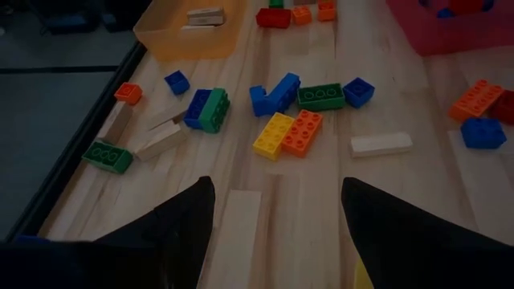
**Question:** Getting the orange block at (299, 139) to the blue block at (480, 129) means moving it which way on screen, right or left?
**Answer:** right

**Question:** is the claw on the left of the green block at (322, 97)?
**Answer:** yes

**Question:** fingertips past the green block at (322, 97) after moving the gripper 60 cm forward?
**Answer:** yes

